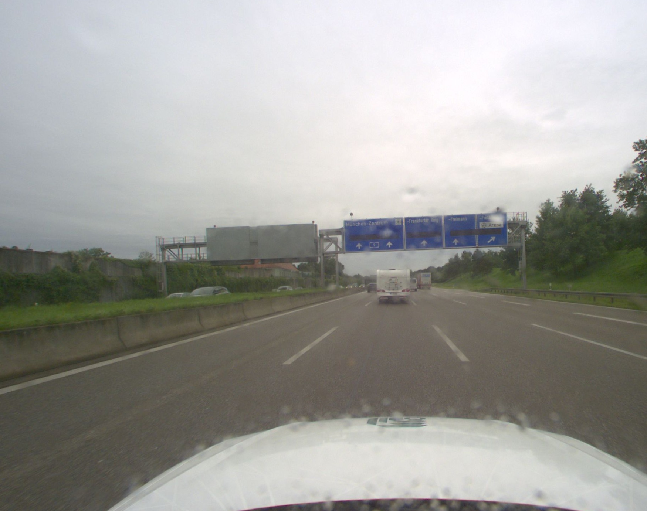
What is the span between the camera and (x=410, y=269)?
24.5m

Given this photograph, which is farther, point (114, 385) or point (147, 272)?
point (147, 272)

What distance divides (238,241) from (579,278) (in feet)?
159

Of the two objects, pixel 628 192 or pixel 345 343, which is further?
pixel 628 192

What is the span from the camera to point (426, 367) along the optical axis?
6.06 metres

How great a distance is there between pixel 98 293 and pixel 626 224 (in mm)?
56760

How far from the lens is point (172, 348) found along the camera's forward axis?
30.9 ft

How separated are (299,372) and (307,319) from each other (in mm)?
9613

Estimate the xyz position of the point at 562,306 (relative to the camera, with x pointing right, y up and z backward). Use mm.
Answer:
(13889, -2873, -18557)

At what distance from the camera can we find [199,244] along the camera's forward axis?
58742 mm

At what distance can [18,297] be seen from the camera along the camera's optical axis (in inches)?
1554

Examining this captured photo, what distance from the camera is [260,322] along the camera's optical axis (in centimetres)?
1540

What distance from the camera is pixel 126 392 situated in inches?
224

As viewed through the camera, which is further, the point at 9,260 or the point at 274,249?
the point at 274,249

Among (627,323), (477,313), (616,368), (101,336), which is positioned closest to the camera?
(616,368)

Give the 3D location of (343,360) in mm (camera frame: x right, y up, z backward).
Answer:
(435, -2071, -7078)

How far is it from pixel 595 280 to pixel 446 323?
36.5 meters

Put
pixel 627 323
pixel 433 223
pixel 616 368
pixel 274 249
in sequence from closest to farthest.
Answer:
pixel 616 368, pixel 627 323, pixel 433 223, pixel 274 249

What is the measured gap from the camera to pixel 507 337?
8842mm

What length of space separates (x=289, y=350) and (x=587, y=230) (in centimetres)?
4937

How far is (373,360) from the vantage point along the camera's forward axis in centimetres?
697

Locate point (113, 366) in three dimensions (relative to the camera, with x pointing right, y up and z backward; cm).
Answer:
(-397, -216, -777)

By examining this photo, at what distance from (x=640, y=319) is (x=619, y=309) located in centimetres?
509
